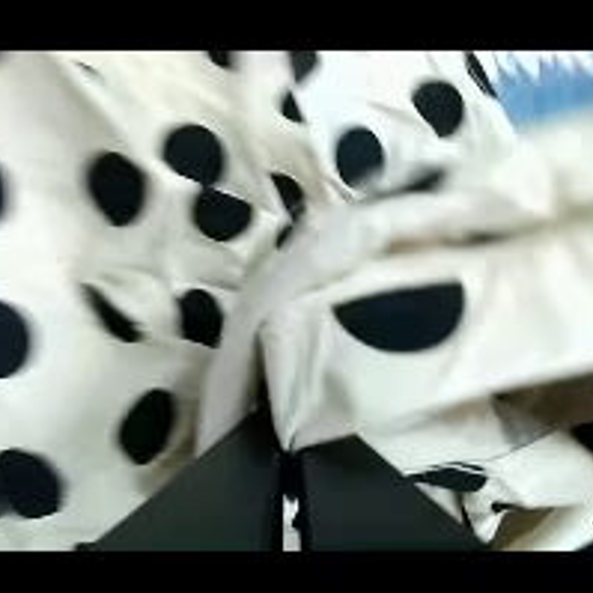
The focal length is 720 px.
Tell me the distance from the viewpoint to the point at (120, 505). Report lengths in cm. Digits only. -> 23.7
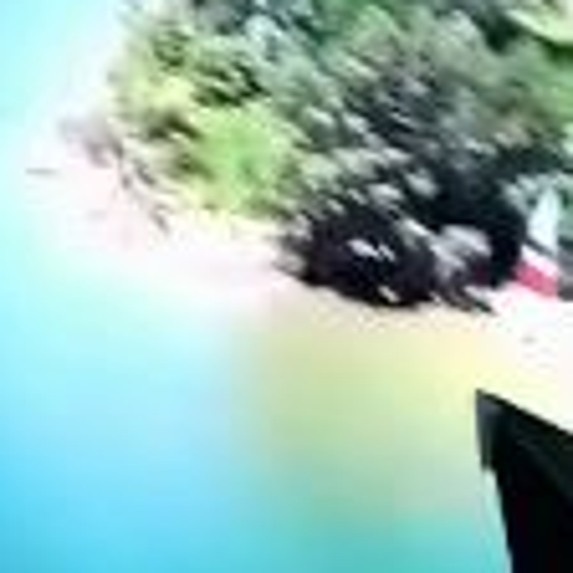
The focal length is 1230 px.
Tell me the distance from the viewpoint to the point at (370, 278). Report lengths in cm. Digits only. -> 28.8
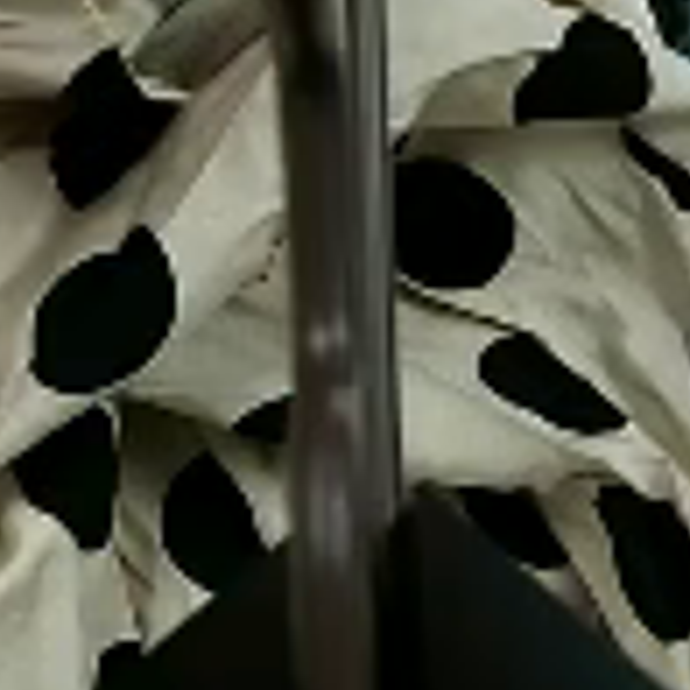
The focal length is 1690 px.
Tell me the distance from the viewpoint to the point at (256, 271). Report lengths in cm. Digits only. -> 25.2
